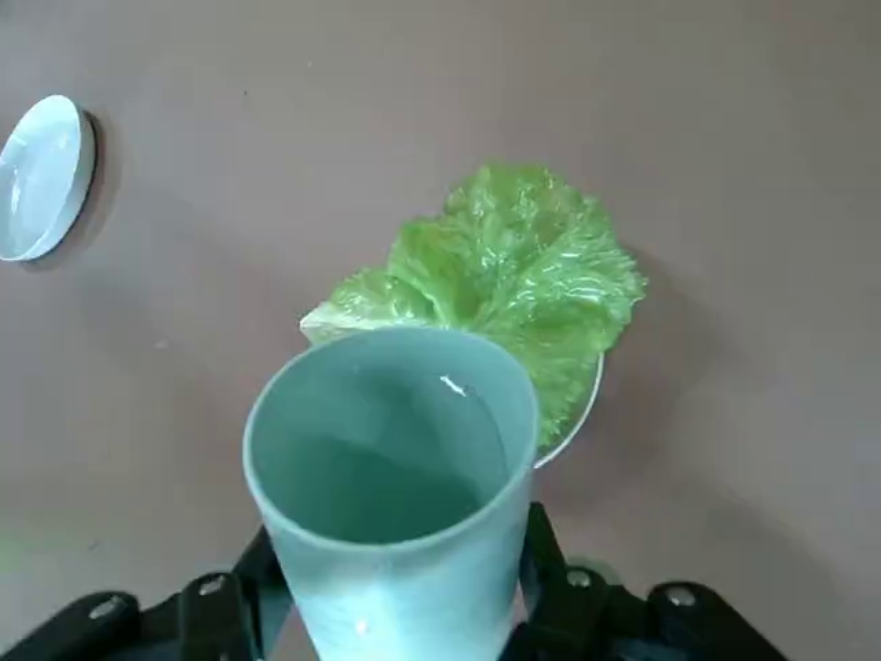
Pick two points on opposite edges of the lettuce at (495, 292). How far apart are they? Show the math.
Physical size ≈ 10.4 cm
Edges: (395, 238), (605, 352)
Size in the image = sqrt((605 - 395)^2 + (352 - 238)^2) = 239 px
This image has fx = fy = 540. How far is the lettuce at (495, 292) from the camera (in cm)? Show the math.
Distance = focal length * physical size / size in the image = 540 * 10.4 / 239 = 23.5 cm
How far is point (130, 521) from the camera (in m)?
0.42
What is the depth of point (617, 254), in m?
0.21
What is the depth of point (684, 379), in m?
0.25
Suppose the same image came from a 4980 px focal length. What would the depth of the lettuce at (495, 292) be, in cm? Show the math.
Distance = focal length * physical size / size in the image = 4980 * 10.4 / 239 = 216.7 cm
